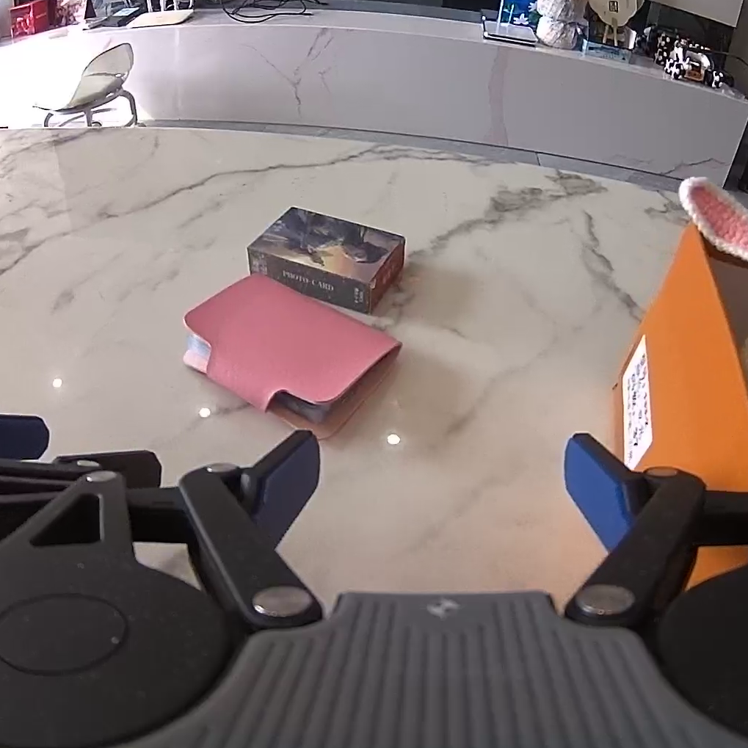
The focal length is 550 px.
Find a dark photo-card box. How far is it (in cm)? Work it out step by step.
Position in the image: (327, 258)
Edge pixels: (253, 240), (397, 278)
Size in pixels = √((397 − 253)² + (278 − 240)²) = 149 px
Physical size ≈ 9.6 cm
Depth = focal length × physical size ÷ size in pixels = 550 × 9.6 ÷ 149 = 35.4 cm
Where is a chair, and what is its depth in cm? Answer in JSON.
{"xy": [100, 82], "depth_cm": 118.1}
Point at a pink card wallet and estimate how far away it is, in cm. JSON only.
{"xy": [294, 354], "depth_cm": 26.9}
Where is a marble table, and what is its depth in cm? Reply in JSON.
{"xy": [89, 229], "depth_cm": 36.3}
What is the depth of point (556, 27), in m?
1.386
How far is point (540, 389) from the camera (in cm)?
30.2
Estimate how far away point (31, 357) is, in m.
0.263
